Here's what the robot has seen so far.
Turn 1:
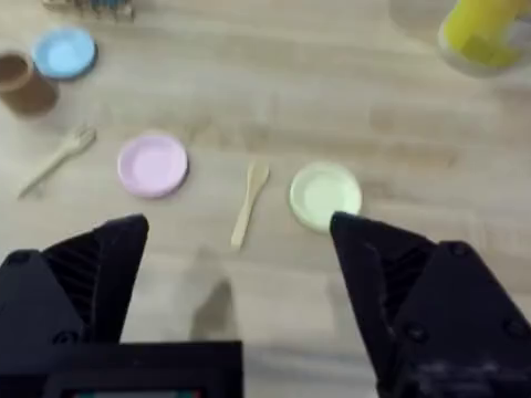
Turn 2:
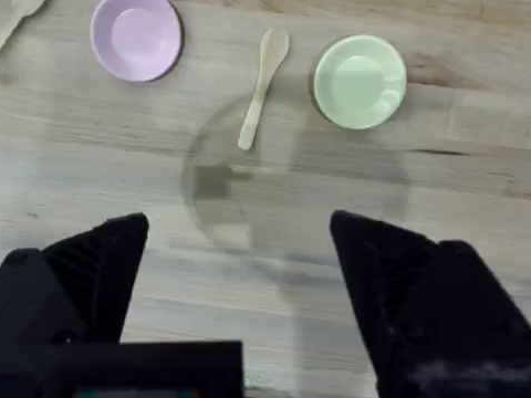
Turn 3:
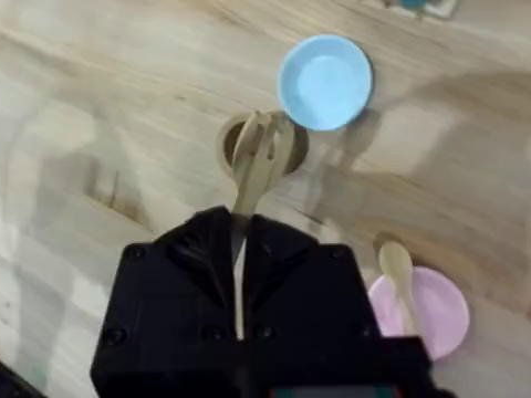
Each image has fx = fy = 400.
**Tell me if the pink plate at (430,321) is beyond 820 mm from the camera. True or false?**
False

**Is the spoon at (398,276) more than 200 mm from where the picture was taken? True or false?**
True

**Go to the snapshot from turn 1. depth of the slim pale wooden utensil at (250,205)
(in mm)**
Approx. 452 mm

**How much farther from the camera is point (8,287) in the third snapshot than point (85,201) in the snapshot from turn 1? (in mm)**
70 mm

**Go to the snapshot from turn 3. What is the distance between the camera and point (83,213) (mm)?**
Approx. 456 mm

